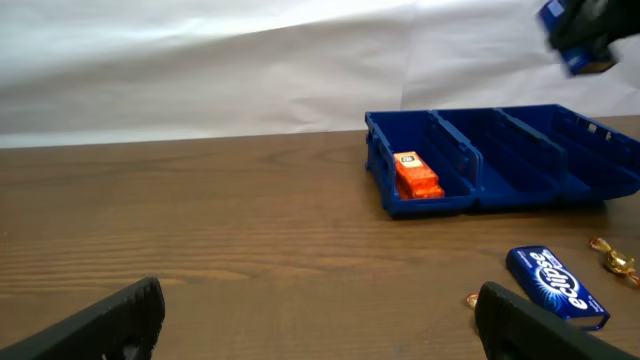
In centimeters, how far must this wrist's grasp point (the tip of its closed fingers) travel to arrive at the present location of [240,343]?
20.0

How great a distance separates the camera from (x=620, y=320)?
270 mm

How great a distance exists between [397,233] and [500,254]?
0.107 meters

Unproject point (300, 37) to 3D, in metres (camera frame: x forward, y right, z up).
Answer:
(0.534, -0.021, 0.237)

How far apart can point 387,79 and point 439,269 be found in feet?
1.221

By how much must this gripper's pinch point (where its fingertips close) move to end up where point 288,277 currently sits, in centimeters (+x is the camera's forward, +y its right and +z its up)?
(22.3, -2.4, -6.0)

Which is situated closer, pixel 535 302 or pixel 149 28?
pixel 535 302

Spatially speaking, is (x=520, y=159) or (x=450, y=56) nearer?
(x=520, y=159)

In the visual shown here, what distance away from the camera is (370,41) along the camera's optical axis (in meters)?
0.544

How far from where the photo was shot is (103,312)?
7.6 cm

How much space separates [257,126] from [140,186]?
0.760 ft

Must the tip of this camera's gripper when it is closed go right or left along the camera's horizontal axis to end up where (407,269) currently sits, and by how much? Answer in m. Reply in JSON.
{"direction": "right", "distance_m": 0.095}

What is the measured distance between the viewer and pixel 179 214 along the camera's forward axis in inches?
16.29

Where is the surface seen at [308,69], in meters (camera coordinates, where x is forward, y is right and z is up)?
(0.563, -0.008, 0.194)

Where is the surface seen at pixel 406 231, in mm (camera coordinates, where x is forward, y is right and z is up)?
(373, 108, -58)

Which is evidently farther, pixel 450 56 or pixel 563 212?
pixel 450 56

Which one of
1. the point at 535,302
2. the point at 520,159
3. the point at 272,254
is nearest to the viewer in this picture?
the point at 535,302

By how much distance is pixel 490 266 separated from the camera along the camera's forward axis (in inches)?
12.76

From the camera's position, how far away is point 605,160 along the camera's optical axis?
0.405 meters

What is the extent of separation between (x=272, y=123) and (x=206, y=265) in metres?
0.340

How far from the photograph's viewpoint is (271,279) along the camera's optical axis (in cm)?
31.9

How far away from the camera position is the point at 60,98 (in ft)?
1.862

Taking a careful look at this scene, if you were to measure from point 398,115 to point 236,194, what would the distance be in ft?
0.858

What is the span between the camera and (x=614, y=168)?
39.4 centimetres

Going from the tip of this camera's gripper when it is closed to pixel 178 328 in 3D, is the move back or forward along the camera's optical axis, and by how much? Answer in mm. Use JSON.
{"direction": "forward", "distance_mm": 178}

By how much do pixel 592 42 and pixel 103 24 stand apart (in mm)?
639

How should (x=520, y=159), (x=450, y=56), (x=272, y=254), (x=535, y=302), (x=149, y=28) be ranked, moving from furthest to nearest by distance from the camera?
(x=450, y=56)
(x=149, y=28)
(x=520, y=159)
(x=272, y=254)
(x=535, y=302)
